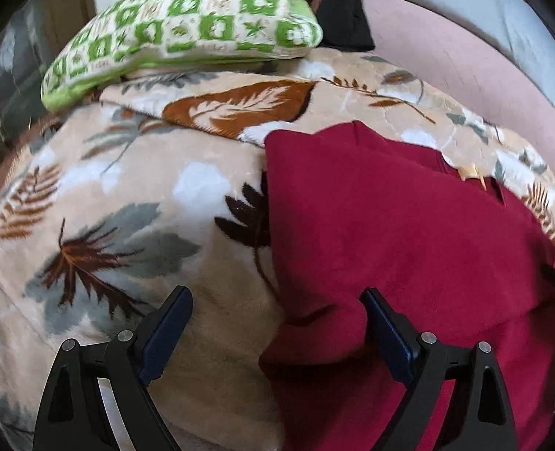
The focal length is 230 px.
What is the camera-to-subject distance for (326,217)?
110 millimetres

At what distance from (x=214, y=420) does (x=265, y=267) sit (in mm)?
89

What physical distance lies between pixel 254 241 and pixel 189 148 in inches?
4.23

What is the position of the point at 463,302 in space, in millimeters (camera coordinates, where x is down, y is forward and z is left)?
(44, 94, -110)

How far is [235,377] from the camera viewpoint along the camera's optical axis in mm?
91

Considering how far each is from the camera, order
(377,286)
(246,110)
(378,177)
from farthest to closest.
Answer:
1. (246,110)
2. (378,177)
3. (377,286)

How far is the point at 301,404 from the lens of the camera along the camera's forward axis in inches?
3.04

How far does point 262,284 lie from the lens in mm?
121

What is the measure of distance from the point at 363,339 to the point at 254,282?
0.213 ft

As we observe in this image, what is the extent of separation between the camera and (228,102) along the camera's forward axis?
222 mm

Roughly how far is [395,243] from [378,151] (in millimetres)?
78

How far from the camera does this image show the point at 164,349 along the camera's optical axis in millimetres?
73

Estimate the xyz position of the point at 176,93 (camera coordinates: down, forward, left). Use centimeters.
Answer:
(-16.0, 21.9, 12.1)

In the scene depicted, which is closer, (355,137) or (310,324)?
(310,324)

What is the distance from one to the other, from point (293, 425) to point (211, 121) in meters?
0.23

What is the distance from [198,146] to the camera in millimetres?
179

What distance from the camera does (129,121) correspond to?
0.21m

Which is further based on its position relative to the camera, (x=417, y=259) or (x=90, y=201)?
(x=90, y=201)

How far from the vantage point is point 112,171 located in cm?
16.6

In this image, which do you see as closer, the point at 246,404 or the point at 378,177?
the point at 246,404

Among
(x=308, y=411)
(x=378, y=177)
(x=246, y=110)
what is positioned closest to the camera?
(x=308, y=411)

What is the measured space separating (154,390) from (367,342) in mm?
108

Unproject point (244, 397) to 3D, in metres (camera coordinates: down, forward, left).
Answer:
(0.083, 0.085, 0.016)
